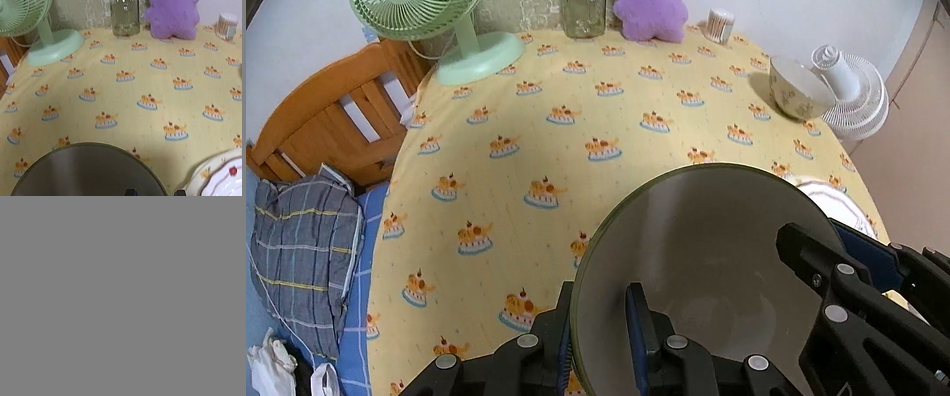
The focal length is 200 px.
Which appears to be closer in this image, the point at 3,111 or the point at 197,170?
the point at 197,170

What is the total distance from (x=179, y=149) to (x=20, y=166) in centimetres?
25.9

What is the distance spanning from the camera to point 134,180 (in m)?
0.12

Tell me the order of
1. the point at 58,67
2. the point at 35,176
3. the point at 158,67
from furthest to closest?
1. the point at 58,67
2. the point at 158,67
3. the point at 35,176

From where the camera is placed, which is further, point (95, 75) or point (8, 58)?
point (8, 58)

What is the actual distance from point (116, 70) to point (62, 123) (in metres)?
0.16

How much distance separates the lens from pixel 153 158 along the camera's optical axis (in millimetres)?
265

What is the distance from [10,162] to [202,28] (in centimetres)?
58.5

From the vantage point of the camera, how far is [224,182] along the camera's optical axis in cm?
18.3

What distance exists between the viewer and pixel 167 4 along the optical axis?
438mm

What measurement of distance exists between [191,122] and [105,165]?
8.15 inches

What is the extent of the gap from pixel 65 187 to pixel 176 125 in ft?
0.69

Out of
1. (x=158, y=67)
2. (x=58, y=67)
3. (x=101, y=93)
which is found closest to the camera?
(x=101, y=93)

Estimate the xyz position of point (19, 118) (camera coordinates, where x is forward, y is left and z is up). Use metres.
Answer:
(0.362, 0.207, -0.028)

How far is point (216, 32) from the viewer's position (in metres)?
0.51

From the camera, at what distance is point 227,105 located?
31.8 cm

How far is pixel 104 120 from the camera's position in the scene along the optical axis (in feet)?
1.07

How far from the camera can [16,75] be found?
473mm

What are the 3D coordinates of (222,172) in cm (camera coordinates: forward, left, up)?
(18.8, -11.3, -8.1)

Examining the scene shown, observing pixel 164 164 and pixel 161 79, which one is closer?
pixel 164 164

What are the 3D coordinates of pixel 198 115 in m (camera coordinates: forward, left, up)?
(0.309, -0.128, -0.026)

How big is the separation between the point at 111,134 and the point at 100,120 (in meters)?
0.04

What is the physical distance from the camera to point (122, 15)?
47.2 cm
